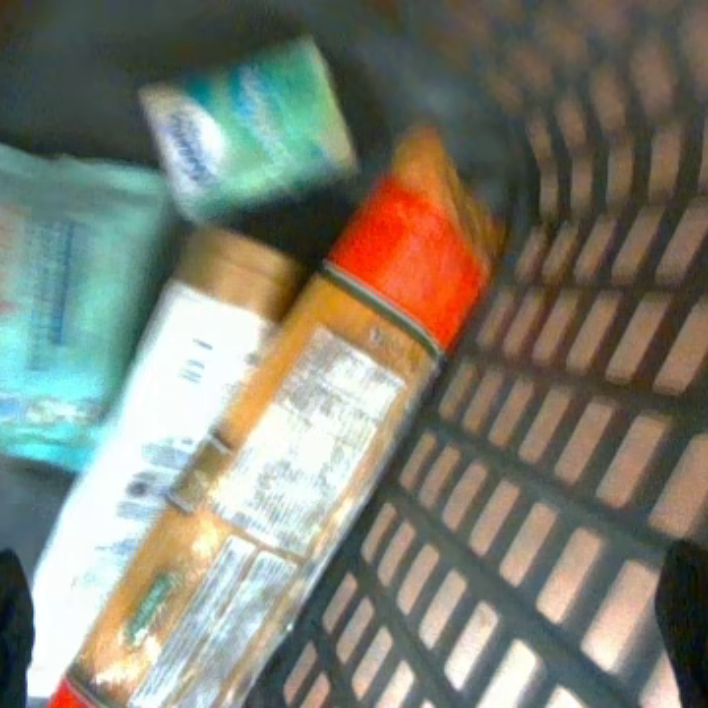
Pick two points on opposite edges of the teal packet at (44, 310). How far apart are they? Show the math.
True size ~ 12.4 cm
Endpoints: (34, 460), (56, 159)
Size in pixels = sqrt((56 - 34)**2 + (460 - 159)**2) = 302 px
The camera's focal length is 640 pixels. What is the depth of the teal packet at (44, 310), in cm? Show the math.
Distance = focal length * true size / size in pixels = 640 * 12.4 / 302 = 26.3 cm
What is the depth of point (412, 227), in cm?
24.7
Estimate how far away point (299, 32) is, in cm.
28.2
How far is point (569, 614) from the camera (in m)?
0.170
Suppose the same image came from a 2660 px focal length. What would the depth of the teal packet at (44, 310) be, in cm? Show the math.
Distance = focal length * true size / size in pixels = 2660 * 12.4 / 302 = 109.2 cm
